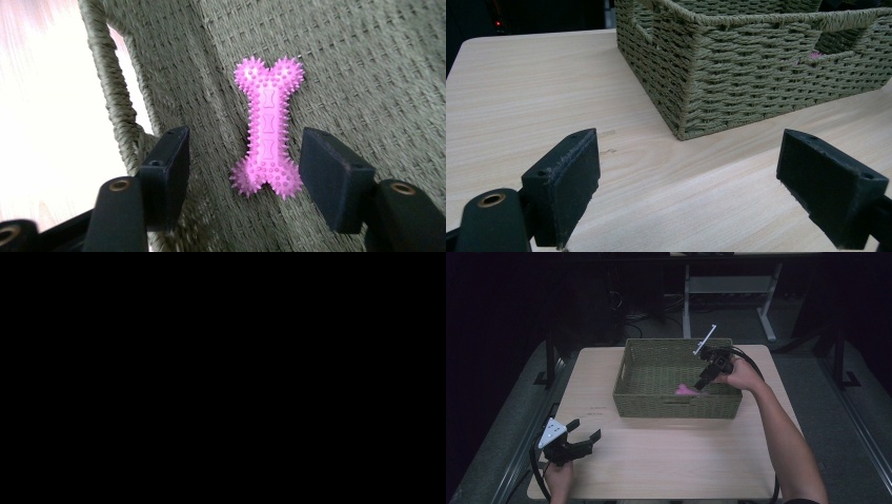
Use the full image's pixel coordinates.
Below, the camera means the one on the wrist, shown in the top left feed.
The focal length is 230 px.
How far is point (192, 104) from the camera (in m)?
0.225
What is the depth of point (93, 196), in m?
0.236
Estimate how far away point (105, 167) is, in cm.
23.7
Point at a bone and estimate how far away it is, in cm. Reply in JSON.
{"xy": [268, 128], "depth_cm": 18.2}
